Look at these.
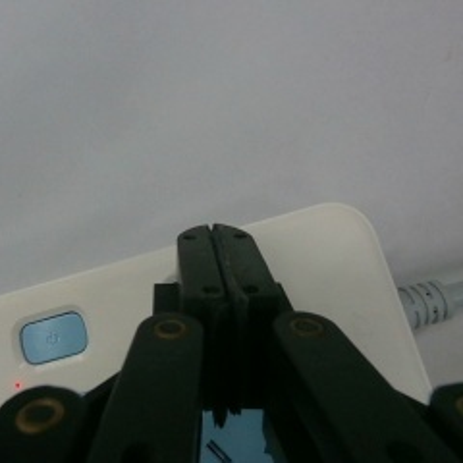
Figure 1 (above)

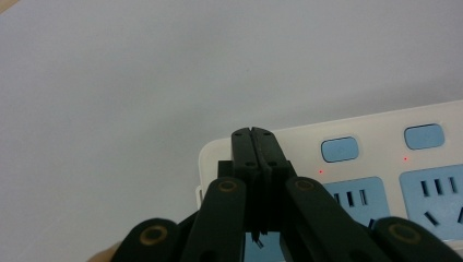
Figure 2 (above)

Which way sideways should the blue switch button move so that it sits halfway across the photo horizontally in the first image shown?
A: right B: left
A
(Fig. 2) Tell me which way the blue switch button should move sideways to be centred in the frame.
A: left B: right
A
